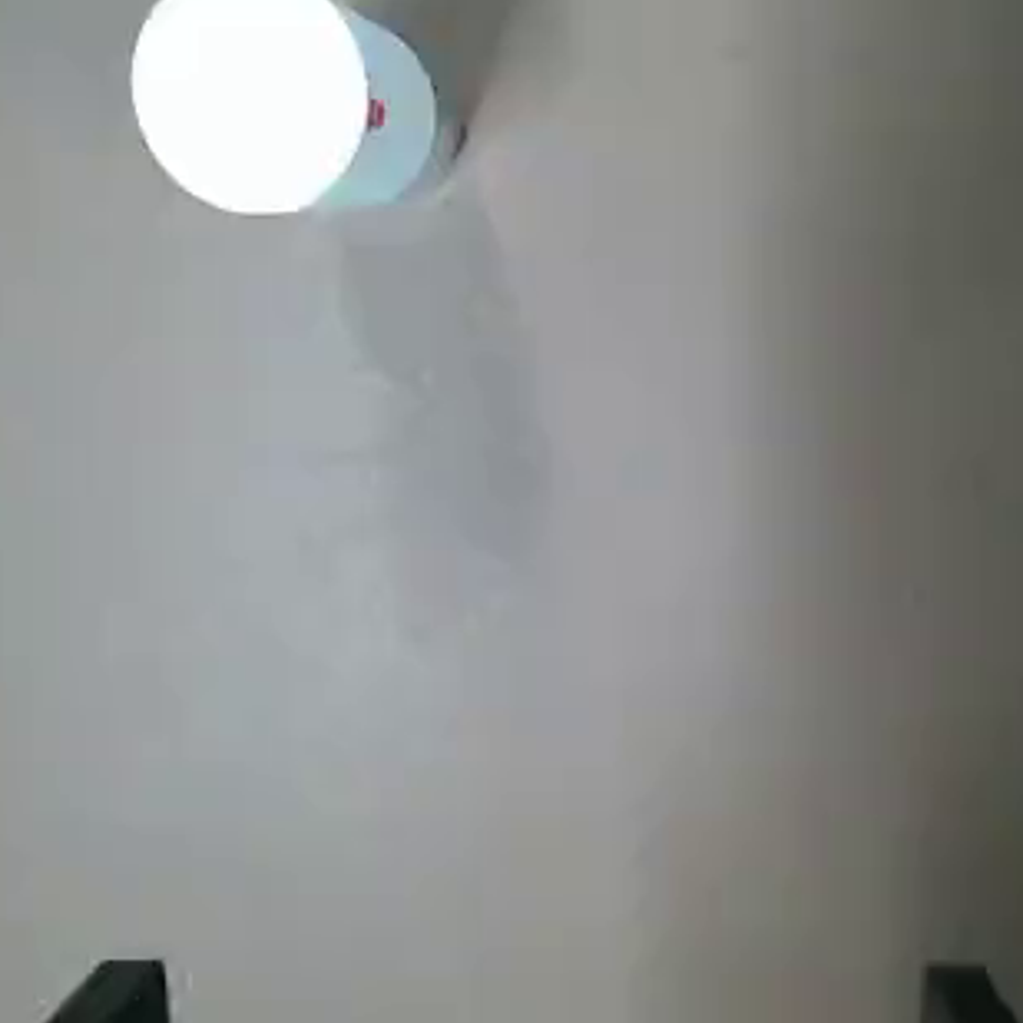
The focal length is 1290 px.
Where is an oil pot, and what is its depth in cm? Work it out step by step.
Pixel: (259, 84)
Edges: (229, 210), (347, 6)
Apparent size = √((347 − 229)² + (210 − 6)²) = 236 px
Real size ≈ 5.8 cm
Distance = focal length × real size / apparent size = 1290 × 5.8 / 236 = 31.7 cm
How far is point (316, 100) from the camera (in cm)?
31.7
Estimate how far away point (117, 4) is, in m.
0.48
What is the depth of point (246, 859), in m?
0.58
